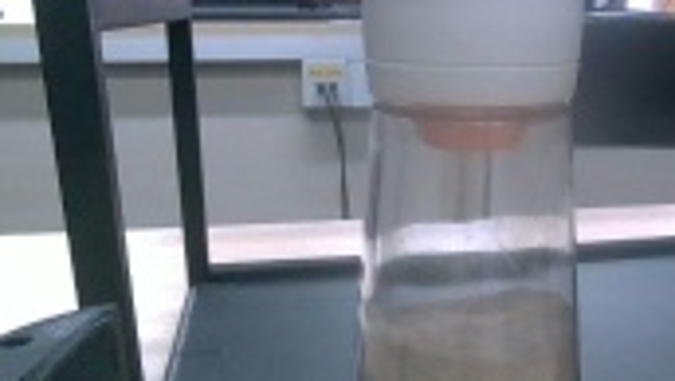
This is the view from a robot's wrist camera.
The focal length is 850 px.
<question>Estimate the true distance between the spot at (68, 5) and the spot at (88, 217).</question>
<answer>They're about 5.0 centimeters apart.</answer>
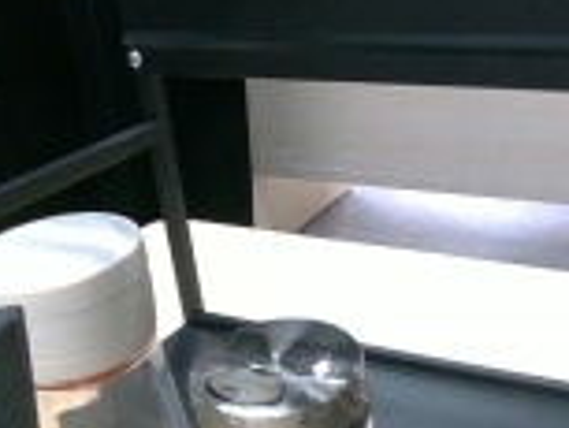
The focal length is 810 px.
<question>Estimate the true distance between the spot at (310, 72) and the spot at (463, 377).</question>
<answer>They're about 18.7 centimeters apart.</answer>
